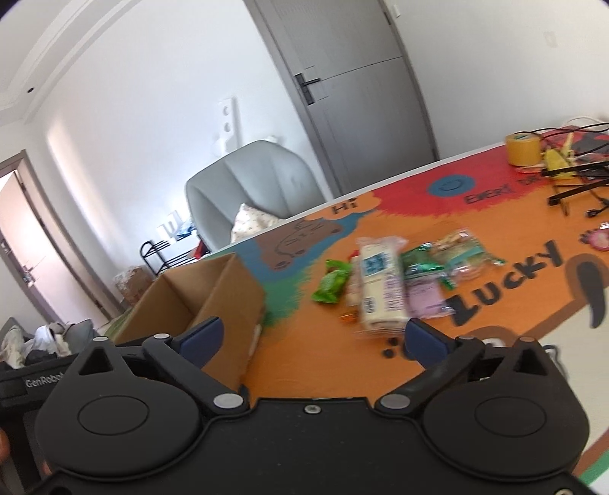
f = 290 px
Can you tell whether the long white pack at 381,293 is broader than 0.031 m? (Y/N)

Y

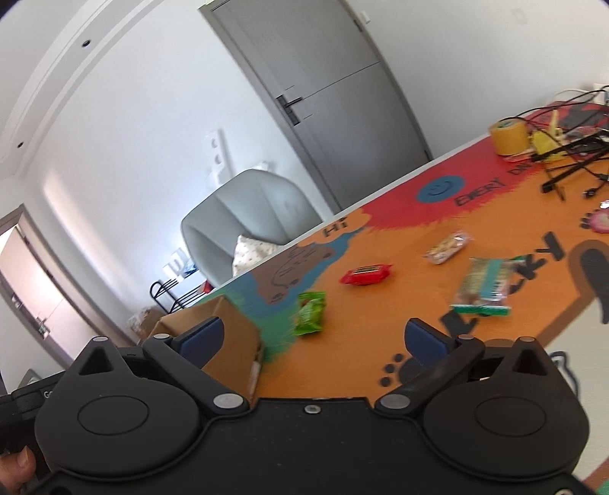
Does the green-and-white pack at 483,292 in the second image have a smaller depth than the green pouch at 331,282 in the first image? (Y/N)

Y

